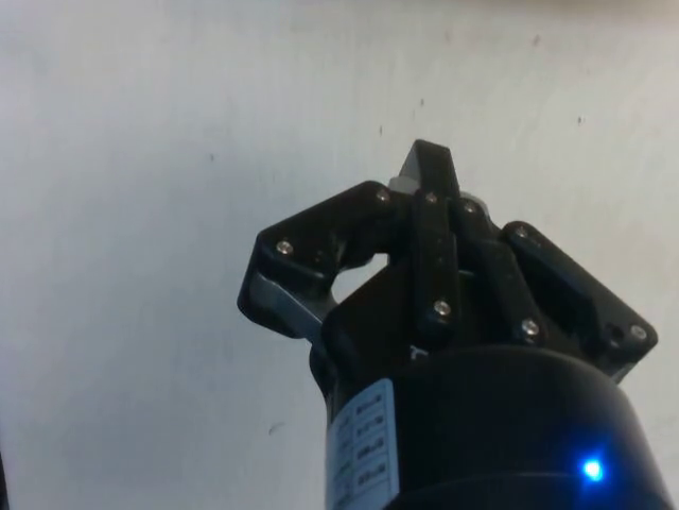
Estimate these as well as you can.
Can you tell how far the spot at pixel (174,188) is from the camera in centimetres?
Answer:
45.4
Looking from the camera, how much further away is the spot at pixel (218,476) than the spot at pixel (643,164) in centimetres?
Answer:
11.1
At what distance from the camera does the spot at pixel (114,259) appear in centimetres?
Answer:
47.6
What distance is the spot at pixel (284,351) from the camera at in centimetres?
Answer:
49.4
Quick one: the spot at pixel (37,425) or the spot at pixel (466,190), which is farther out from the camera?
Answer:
spot at pixel (37,425)
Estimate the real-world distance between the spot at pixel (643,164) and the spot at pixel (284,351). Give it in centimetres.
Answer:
28.4
